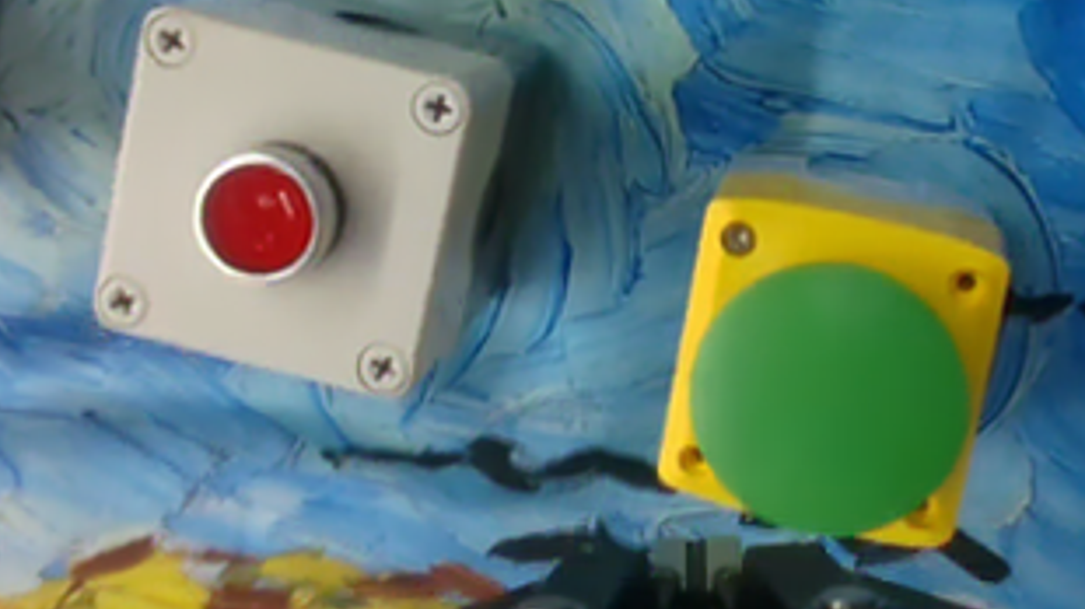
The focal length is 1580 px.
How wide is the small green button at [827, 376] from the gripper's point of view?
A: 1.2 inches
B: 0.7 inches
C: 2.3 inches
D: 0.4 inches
C

